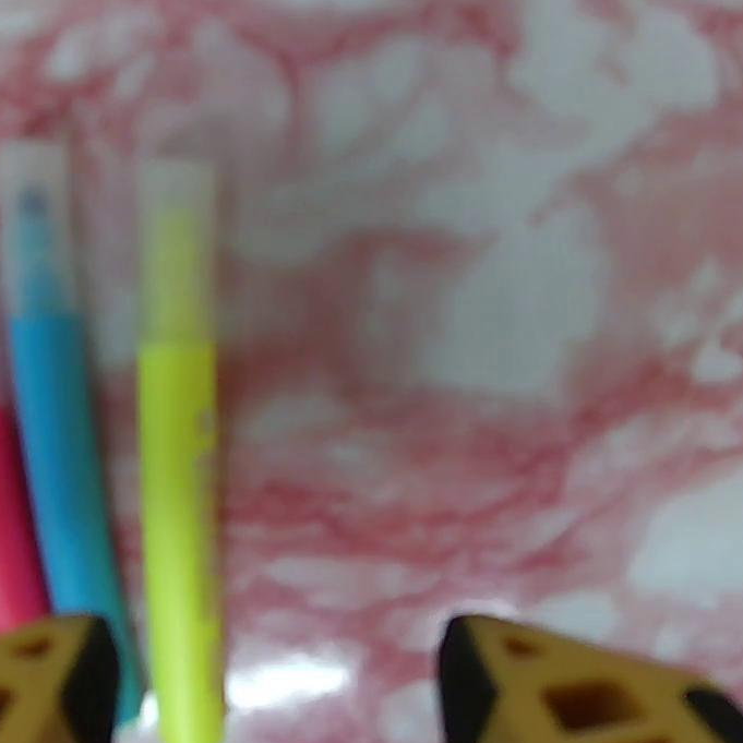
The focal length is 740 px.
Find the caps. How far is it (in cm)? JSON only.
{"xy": [176, 251], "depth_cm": 15.0}
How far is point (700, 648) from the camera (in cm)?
14.8
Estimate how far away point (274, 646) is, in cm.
14.9
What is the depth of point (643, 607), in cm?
14.8
